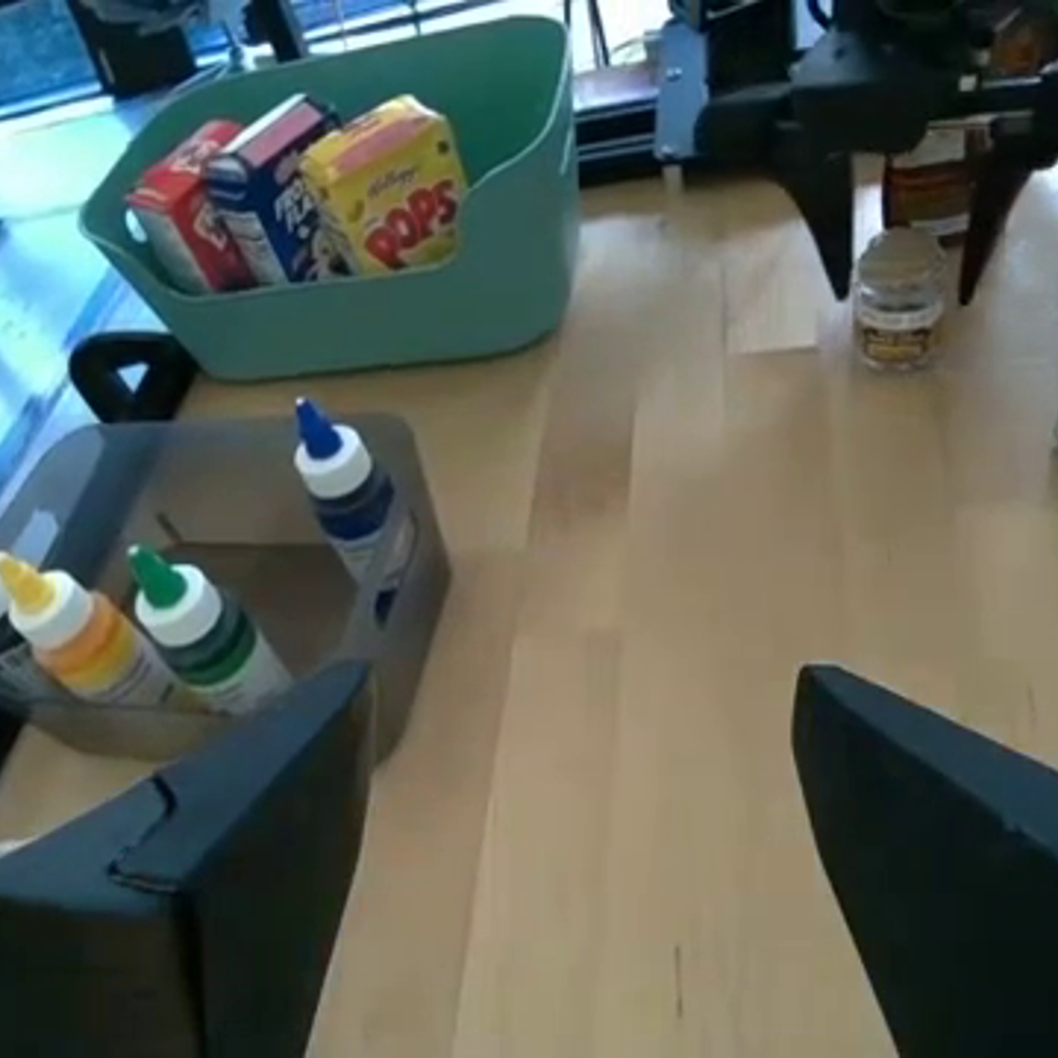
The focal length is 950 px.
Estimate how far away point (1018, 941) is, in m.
0.067
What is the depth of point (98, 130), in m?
3.443
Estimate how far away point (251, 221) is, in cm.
51.8
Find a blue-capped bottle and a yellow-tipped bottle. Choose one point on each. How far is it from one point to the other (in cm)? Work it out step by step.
Blue-capped bottle: pixel (345, 480), depth ≈ 37.8 cm
Yellow-tipped bottle: pixel (95, 650), depth ≈ 37.4 cm
Difference in the image plane ≈ 11.9 cm
Depth difference = 37.8 - 37.4 = 0.4 cm
Straight-line distance = √(difference in the image plane² + depth difference²) = √(11.9² + 0.4²) = 11.9 cm
